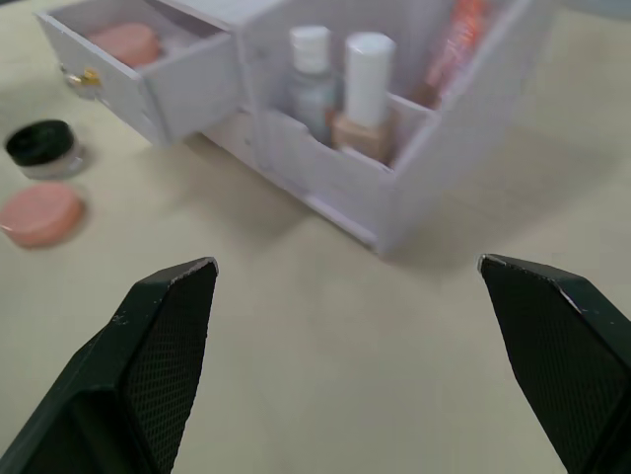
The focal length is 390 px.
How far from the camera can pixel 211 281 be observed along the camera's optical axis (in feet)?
0.32

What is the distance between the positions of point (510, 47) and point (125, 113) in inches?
9.35

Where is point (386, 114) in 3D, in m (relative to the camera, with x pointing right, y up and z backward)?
(0.041, 0.069, -0.228)

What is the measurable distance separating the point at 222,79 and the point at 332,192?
0.10m

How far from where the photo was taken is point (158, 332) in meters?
0.07

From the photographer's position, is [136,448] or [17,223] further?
[17,223]

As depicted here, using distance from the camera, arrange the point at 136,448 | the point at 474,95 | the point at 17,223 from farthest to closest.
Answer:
the point at 17,223, the point at 474,95, the point at 136,448

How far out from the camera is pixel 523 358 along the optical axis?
0.08 meters

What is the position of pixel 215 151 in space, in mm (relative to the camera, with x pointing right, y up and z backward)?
(-86, 68, -332)

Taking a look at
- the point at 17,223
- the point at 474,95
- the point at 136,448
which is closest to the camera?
the point at 136,448

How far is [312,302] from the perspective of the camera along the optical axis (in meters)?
0.23

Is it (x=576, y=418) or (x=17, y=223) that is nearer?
(x=576, y=418)

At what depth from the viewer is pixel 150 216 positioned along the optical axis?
28.4 centimetres

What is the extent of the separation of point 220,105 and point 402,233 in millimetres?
144

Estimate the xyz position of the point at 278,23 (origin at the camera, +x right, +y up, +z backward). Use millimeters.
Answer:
(-23, 126, -234)

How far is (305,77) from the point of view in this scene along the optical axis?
9.36 inches

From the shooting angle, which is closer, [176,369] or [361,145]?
[176,369]

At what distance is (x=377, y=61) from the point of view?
0.657 ft

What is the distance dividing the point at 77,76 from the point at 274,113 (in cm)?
13.2

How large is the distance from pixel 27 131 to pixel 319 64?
0.27m

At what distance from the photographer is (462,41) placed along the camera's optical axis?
10.26 inches

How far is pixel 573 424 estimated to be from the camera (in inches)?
2.63

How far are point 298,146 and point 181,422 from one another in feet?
0.67
